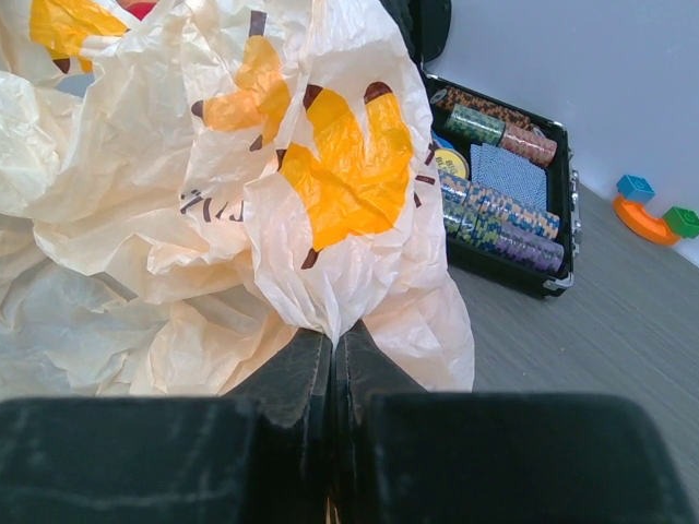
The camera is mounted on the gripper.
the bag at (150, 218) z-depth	14.5 centimetres
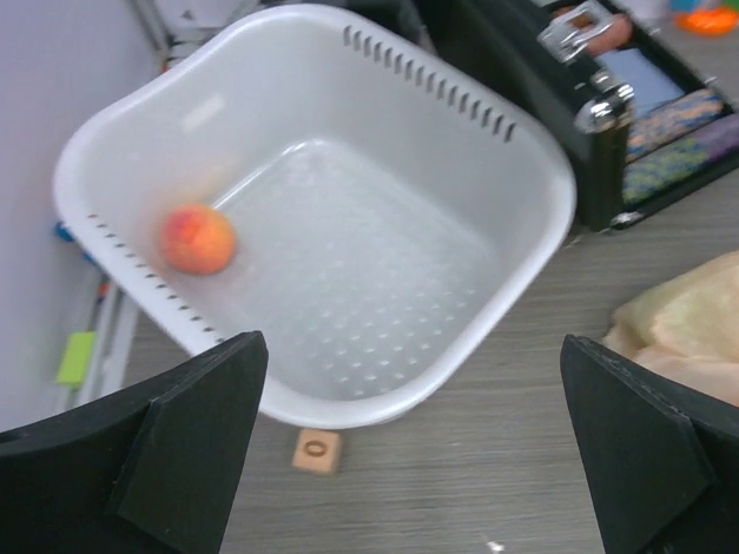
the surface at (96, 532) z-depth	7.6 centimetres
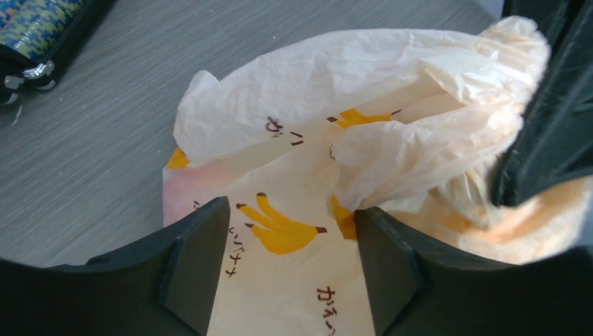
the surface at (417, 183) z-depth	9.8 centimetres
